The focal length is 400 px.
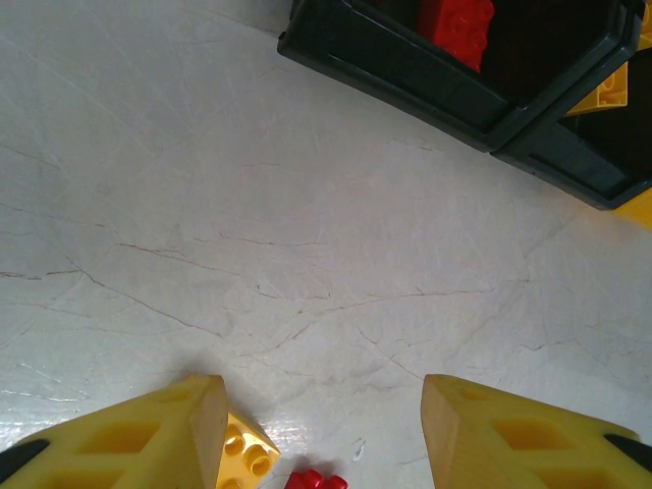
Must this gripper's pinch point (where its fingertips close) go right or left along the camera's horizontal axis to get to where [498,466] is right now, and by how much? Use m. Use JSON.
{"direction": "right", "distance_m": 0.024}

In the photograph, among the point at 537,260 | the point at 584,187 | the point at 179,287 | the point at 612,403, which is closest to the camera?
the point at 179,287

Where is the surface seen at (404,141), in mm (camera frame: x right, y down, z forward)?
(44, -55, 210)

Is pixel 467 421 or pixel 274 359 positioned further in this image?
pixel 274 359

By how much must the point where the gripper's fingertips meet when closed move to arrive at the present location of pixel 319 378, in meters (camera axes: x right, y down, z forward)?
(-0.001, 0.030, 0.104)

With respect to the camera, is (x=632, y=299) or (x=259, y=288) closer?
(x=259, y=288)

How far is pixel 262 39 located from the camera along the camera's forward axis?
0.168 meters

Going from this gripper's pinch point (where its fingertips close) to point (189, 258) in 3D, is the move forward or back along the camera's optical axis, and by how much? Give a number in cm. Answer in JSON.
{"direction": "forward", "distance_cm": 6.8}

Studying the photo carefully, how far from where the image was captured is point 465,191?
235 mm

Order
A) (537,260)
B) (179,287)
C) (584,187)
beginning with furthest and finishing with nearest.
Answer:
(537,260), (584,187), (179,287)

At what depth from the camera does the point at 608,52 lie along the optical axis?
16.1 cm

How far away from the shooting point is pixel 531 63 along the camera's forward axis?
0.587 feet

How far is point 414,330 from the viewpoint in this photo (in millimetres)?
224

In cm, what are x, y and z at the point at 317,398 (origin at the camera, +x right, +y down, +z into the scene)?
(-0.1, 7.5, 19.7)

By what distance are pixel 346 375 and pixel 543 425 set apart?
14.3 cm

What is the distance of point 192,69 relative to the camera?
155mm

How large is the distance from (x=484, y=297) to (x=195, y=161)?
191 mm

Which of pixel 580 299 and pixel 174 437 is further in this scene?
pixel 580 299

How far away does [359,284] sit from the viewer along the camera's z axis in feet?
0.666

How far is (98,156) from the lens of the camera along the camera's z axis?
0.466ft

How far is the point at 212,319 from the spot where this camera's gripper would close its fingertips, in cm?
8.8

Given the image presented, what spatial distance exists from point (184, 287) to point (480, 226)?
0.176m

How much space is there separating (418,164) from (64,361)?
0.601 feet

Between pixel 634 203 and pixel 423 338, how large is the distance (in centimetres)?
16.6

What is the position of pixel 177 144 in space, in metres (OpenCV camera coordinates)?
(-0.055, -0.039, 0.155)

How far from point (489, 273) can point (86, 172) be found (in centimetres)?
22.4

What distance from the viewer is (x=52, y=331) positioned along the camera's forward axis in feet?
0.458
